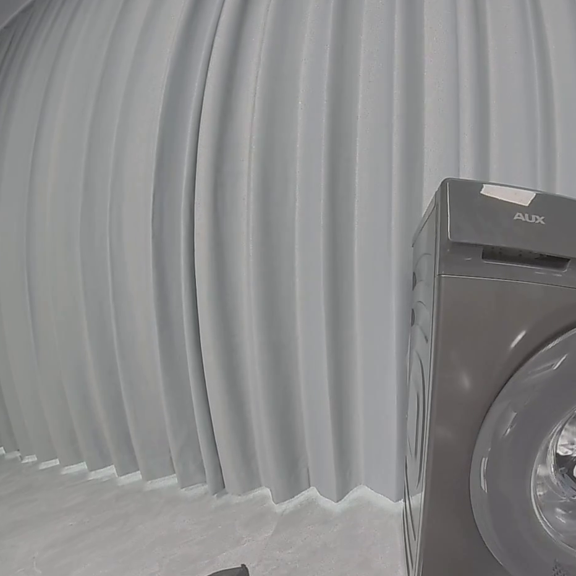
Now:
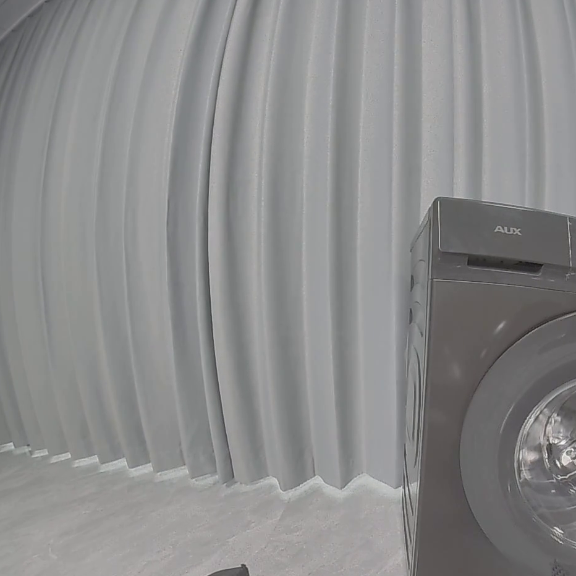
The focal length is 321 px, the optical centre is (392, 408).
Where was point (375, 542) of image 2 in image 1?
[374, 561]
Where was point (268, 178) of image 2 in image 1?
[259, 169]
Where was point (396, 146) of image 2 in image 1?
[397, 133]
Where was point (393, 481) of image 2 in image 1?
[393, 493]
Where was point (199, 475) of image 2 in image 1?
[189, 485]
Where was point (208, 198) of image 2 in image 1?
[195, 191]
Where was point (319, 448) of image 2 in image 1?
[314, 458]
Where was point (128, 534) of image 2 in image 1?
[114, 548]
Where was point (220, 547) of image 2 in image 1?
[209, 565]
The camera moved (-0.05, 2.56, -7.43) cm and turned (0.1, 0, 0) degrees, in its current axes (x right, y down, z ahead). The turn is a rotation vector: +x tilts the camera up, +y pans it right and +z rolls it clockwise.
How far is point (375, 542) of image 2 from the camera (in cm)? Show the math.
In image 1: (374, 561)
Lens distortion: too large to triangulate
Estimated depth ≈ 92.8 cm
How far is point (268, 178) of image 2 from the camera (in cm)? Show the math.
In image 1: (259, 169)
Lens distortion: too large to triangulate
Estimated depth ≈ 81.5 cm
